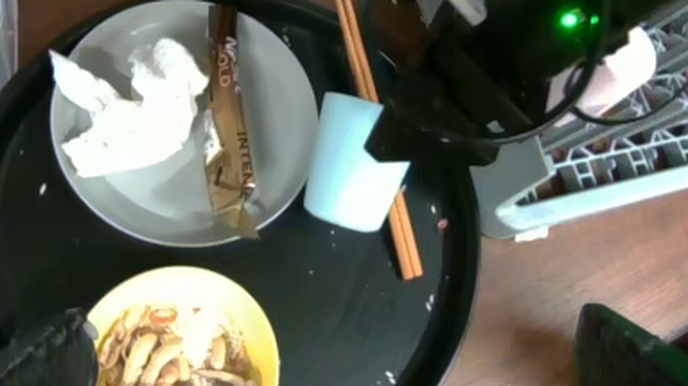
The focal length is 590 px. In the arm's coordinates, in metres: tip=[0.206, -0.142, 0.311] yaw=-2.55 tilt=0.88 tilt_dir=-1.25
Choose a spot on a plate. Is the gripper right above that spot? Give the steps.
Plate: pixel (151, 201)
Spot straight below the gripper: (187, 356)
Gap right in the picture ≈ -0.033 m
Gap up in the picture ≈ 0.100 m
Picture right, in the arm's axes = (cos(yaw), sin(yaw)) = (cos(-2.55), sin(-2.55)) = (-0.830, -0.558)
Picture up, in the arm's axes = (-sin(yaw), cos(yaw)) = (0.558, -0.830)
Move = gap right × picture right + gap up × picture up = -0.033 × (-0.830, -0.558) + 0.100 × (0.558, -0.830) = (0.083, -0.065) m
Target = tip + move = (0.206, -0.142) + (0.083, -0.065) = (0.289, -0.207) m
Distance to move = √(0.083² + (-0.065)²) = 0.105 m
Lined up (within 0.02 m)? 0.105 ≥ 0.02, so no
